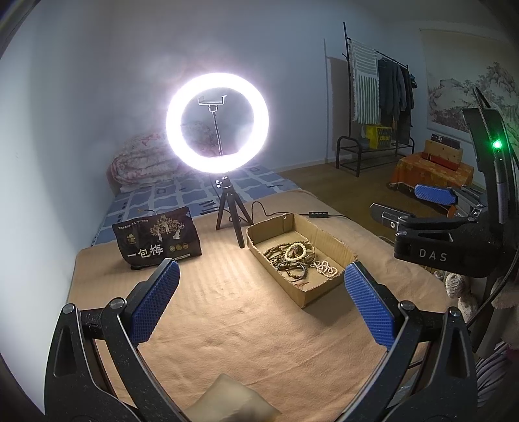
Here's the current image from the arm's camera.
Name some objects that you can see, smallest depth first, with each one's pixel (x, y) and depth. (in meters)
1. beaded bracelet: [323, 267]; 0.456 m
2. black snack bag: [143, 242]; 0.474 m
3. ring light: [222, 165]; 0.516 m
4. cardboard box: [261, 236]; 0.570 m
5. striped towel: [363, 59]; 1.498 m
6. dark jacket: [388, 70]; 1.538 m
7. dark jacket: [407, 79]; 1.600 m
8. yellow box: [380, 137]; 1.933 m

